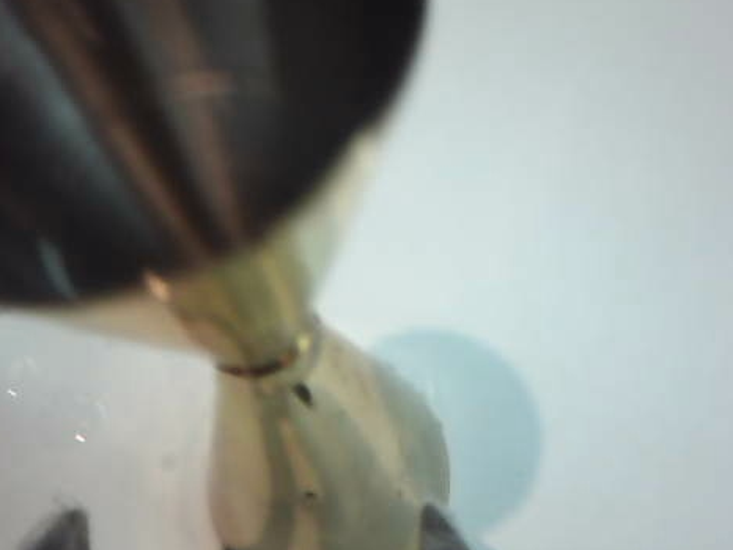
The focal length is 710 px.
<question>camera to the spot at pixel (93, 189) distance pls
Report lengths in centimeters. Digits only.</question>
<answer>19.8</answer>
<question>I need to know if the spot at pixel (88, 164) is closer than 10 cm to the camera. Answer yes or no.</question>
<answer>no</answer>
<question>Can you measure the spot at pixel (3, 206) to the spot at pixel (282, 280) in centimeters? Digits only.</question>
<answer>8.4</answer>
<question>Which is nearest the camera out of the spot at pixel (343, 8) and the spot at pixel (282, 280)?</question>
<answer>spot at pixel (282, 280)</answer>
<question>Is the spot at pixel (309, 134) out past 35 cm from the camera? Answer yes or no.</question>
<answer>no</answer>
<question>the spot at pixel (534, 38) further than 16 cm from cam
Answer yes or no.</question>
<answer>yes</answer>
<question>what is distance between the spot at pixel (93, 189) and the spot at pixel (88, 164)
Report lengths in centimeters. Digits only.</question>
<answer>1.0</answer>
